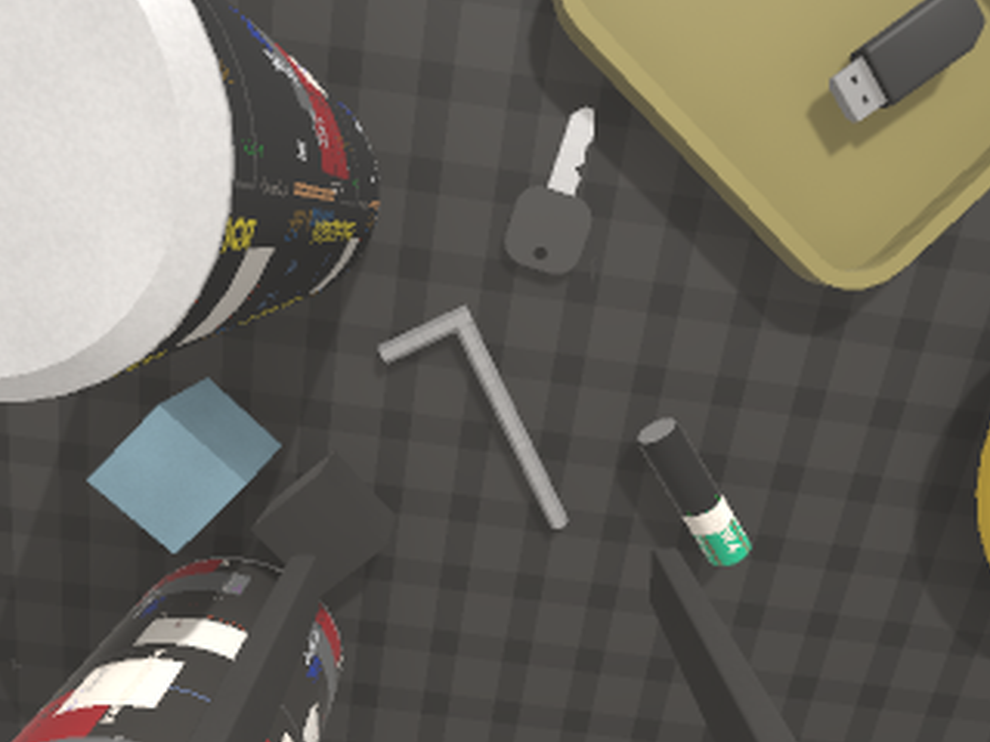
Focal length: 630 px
To reach the plug, the hand has to go right.
To be in line with the hex key at <493, 391>, the fingertips should slide 4 mm to the right.
For the TCP to aim directly at the key at <555, 208>, the required in-plane correction is 22 mm to the right and 63 mm up.
The gap from the gripper tips to the cube at <184, 462> is around 108 mm.
